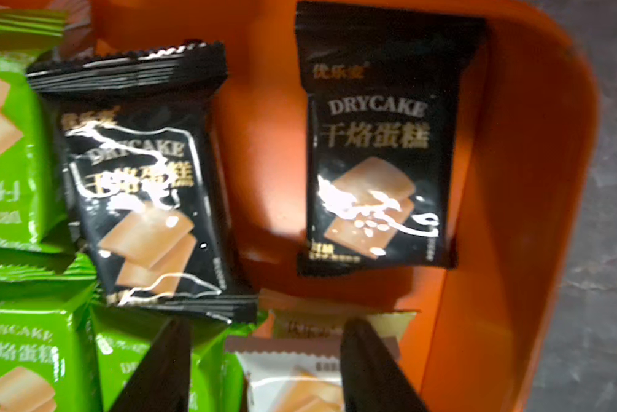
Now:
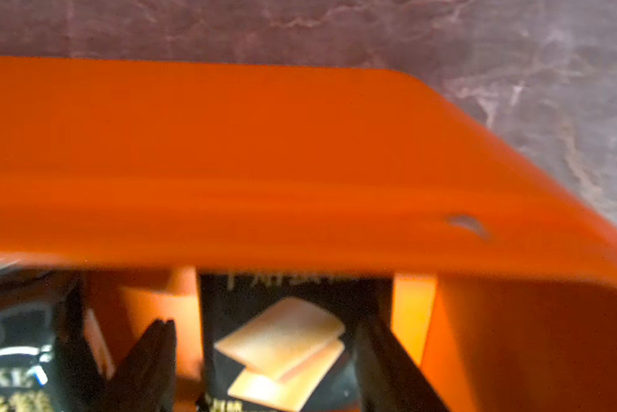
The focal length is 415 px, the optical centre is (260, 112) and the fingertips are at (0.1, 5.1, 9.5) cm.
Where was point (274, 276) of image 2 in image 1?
[363, 139]
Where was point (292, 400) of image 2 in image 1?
[372, 247]
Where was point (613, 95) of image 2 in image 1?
out of view
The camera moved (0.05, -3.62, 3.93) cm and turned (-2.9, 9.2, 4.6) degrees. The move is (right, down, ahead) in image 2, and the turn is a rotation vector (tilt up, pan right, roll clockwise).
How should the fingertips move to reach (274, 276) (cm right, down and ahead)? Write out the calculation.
Match in image 1: (363, 139)
Lens distortion: small
Corrected for the turn = (363, 139) rotated by (2.9, -9.2, -4.6) degrees = (295, 112)
Disparity in y = 112 - 276 = -164 px
Pixels from centre = 112 - 112 = 0 px
Depth = (focal length * move down - pixels from centre * move ahead) / disparity = (415 * (-3.62) - 0 * 3.93) / (-164) = (-1502.3 - 0) / (-164) = -1502.3 / (-164) = 9.2 cm
Right of the camera: about 0.3 cm
Down from the camera: about 3.4 cm
From the fingertips = (right, down, depth) - fingertips = (0.3, 3.4, 9.2) - (0.1, 5.1, 9.5) = (0.2, -1.7, -0.3) cm
Would closing now pinch that exact spot? maybe
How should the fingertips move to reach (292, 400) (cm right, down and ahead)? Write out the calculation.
Match in image 1: (372, 247)
Lens distortion: small
Corrected for the turn = (372, 247) rotated by (2.9, -9.2, -4.6) degrees = (311, 214)
Disparity in y = 214 - 400 = -186 px
Pixels from centre = 214 - 112 = 102 px
Depth = (focal length * move down - pixels from centre * move ahead) / disparity = (415 * (-3.62) - 102 * 3.93) / (-186) = (-1502.3 - 400.86) / (-186) = -1903.16 / (-186) = 10.2 cm
Right of the camera: about 0.8 cm
Down from the camera: about 6.6 cm
From the fingertips = (right, down, depth) - fingertips = (0.8, 6.6, 10.2) - (0.1, 5.1, 9.5) = (0.7, 1.5, 0.7) cm
Would closing now pinch that exact spot? maybe
